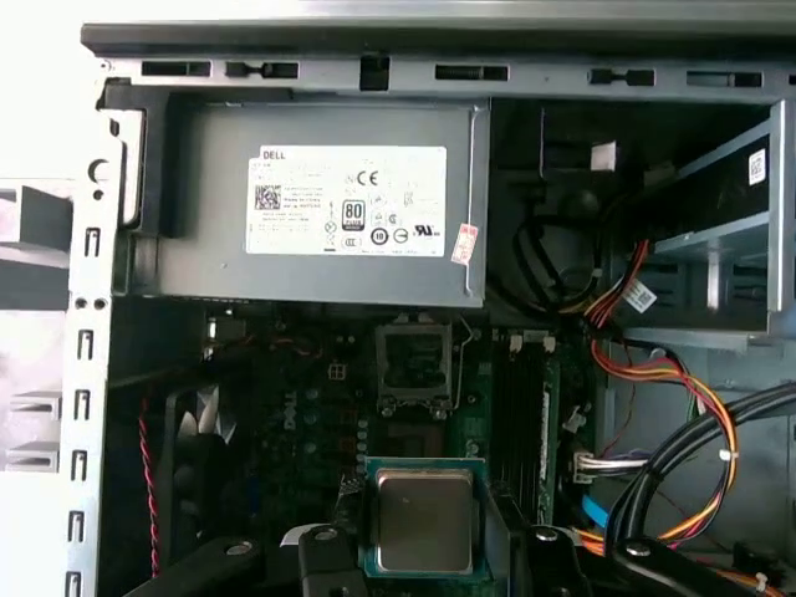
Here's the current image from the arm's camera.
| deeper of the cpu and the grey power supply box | grey power supply box |
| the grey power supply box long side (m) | 0.12 |
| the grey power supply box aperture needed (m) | 0.08 |
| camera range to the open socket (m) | 0.33 |
